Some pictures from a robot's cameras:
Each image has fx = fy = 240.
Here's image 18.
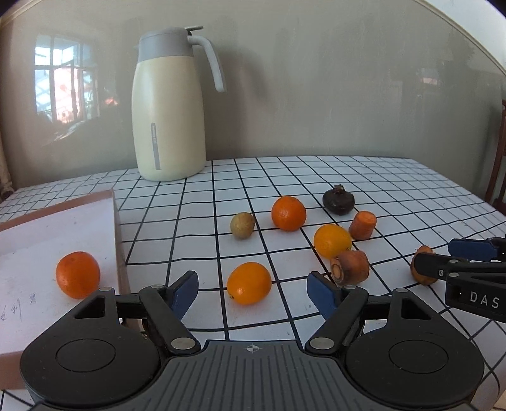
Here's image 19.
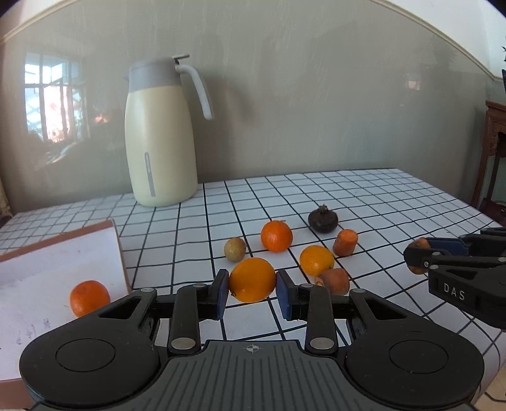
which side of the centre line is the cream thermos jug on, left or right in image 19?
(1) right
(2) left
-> (2) left
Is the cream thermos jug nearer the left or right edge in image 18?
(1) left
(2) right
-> (1) left
